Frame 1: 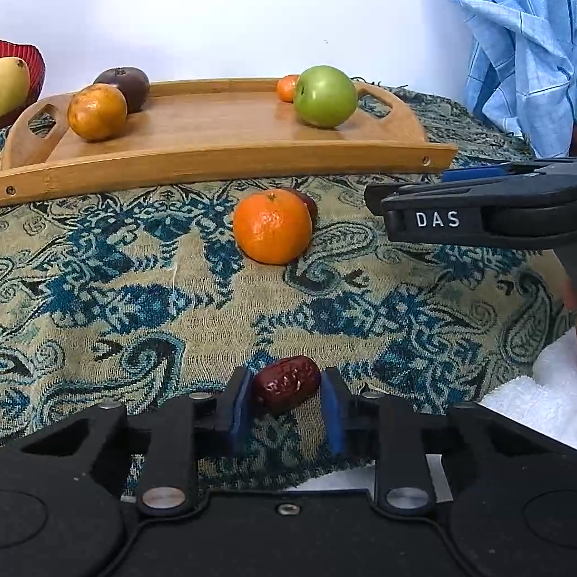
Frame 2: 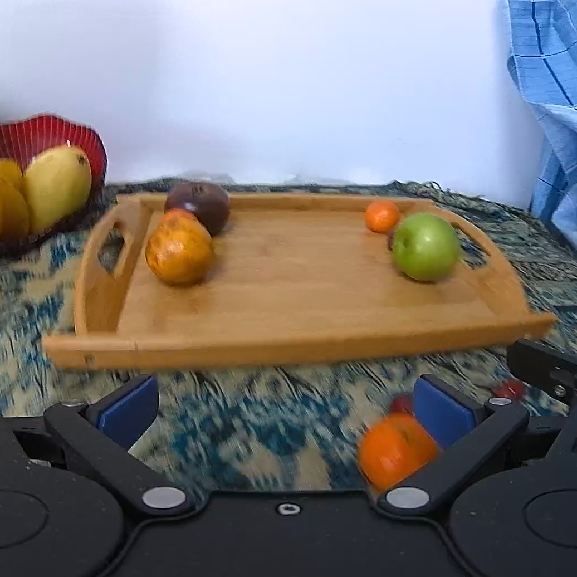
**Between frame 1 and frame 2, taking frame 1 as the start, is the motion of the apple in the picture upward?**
no

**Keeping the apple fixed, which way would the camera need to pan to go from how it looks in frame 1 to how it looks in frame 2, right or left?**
left

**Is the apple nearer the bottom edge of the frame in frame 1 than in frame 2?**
no

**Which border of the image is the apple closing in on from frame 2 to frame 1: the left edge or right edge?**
left edge

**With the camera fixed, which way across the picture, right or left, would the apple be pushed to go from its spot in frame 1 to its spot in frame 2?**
right

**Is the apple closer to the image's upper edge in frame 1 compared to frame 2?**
yes

